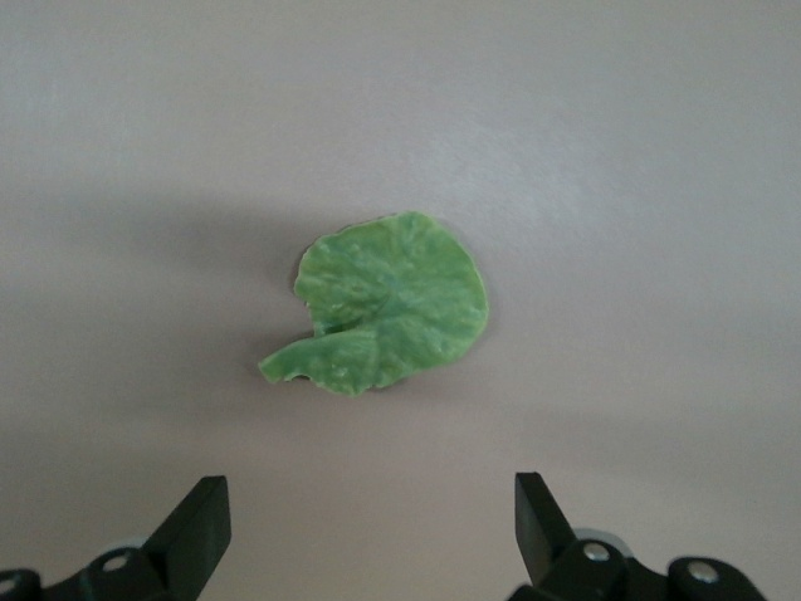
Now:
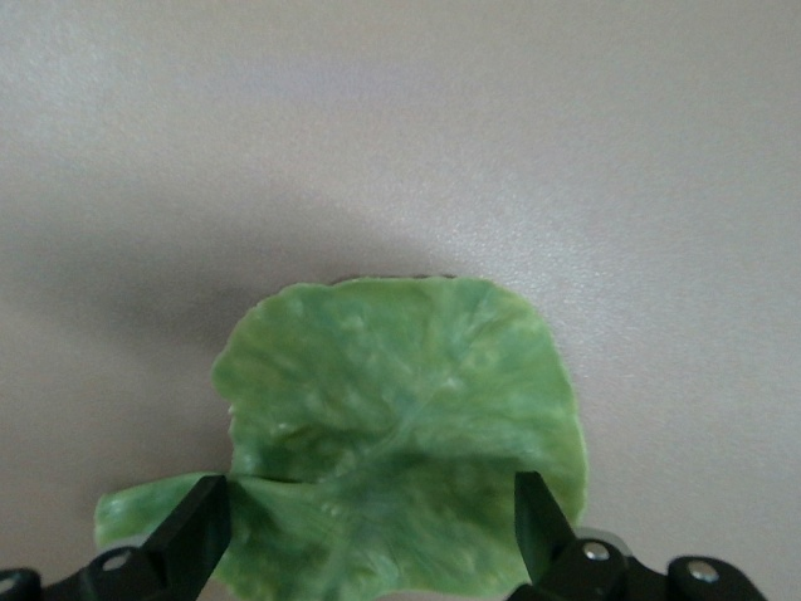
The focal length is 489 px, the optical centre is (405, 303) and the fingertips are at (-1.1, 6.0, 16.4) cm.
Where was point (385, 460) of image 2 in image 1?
[387, 311]
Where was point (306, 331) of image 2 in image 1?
[332, 258]
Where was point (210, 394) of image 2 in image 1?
[295, 298]
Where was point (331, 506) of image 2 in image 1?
[366, 337]
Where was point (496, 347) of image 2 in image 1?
[422, 243]
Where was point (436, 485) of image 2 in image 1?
[415, 317]
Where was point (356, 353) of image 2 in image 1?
[359, 262]
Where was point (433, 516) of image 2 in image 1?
[416, 332]
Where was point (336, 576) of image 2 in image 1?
[377, 371]
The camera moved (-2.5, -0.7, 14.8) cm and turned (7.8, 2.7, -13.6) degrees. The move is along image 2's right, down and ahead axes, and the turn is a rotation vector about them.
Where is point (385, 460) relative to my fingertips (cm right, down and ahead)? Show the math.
Same point in image 1: (387, 311)
Lens distortion: small
Corrected for the turn = (387, 311) rotated by (-7.8, -2.7, 13.6) degrees = (354, 370)
Parallax in y = 370 - 460 = -90 px
Pixels from centre = 370 - 303 = 67 px
Depth = (focal length * move down - pixels from centre * move ahead) / parallax = (489 * (-0.7) - 67 * 14.8) / (-90) = (-342.3 - 991.6) / (-90) = -1333.9 / (-90) = 14.8 cm
Right of the camera = (x - centre x) * depth / focal length = (385 - 405) * 14.8 / 489 = -0.6 cm
Down from the camera = (y - centre y) * depth / focal length = (460 - 303) * 14.8 / 489 = 4.8 cm
From the fingertips = (right, down, depth) - fingertips = (-0.6, 4.8, 14.8) - (-1.1, 6.0, 16.4) = (0.5, -1.2, -1.6) cm
Is that point where the fingertips would close? maybe
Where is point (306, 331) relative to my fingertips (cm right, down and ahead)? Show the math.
Same point in image 1: (332, 258)
Lens distortion: small
Corrected for the turn = (332, 258) rotated by (-7.8, -2.7, 13.6) degrees = (314, 305)
Parallax in y = 305 - 331 = -26 px
Pixels from centre = 305 - 303 = 2 px
Depth = (focal length * move down - pixels from centre * move ahead) / parallax = (489 * (-0.7) - 2 * 14.8) / (-26) = (-342.3 - 29.6) / (-26) = -371.9 / (-26) = 14.3 cm
Right of the camera = (x - centre x) * depth / focal length = (306 - 405) * 14.3 / 489 = -2.9 cm
Down from the camera = (y - centre y) * depth / focal length = (331 - 303) * 14.3 / 489 = 0.8 cm
From the fingertips = (right, down, depth) - fingertips = (-2.9, 0.8, 14.3) - (-1.1, 6.0, 16.4) = (-1.8, -5.2, -2.1) cm
Is that point where the fingertips would close? no
